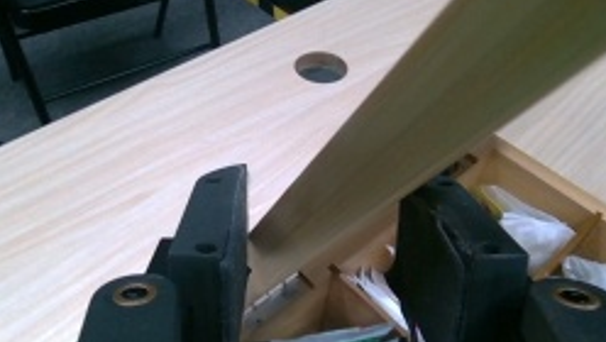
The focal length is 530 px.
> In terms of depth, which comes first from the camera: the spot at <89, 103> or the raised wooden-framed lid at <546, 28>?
the raised wooden-framed lid at <546, 28>
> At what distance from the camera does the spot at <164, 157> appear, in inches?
16 in
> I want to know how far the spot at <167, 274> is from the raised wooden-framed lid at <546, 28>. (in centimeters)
6 cm
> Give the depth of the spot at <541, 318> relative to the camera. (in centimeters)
7 cm
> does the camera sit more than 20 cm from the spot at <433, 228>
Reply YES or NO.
NO
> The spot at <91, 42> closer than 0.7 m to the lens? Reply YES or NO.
NO
